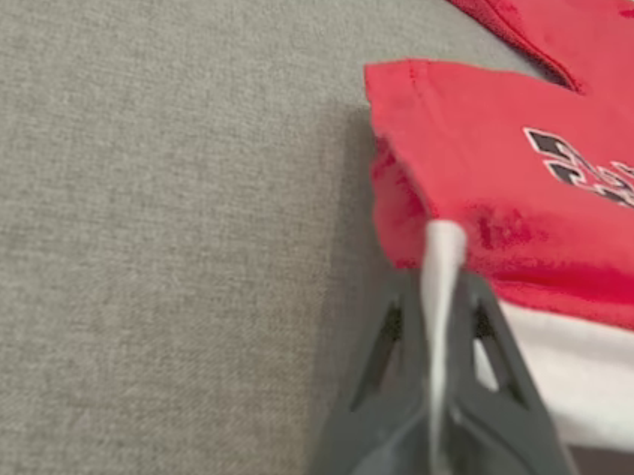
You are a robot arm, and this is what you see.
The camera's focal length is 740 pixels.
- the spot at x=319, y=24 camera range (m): 0.25
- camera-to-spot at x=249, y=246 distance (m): 0.17
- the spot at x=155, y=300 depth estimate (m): 0.16
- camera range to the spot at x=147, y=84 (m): 0.20
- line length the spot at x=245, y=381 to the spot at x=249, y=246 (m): 0.03
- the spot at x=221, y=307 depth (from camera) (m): 0.16
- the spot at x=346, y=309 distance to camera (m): 0.17
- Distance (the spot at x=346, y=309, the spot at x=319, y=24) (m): 0.12
